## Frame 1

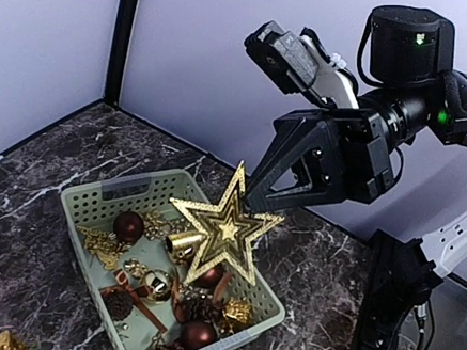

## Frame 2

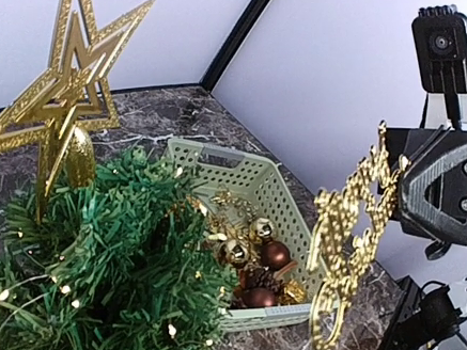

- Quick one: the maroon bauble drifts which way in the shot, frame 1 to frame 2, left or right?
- right
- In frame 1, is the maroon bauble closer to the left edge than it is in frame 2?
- yes
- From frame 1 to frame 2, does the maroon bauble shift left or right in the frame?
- right
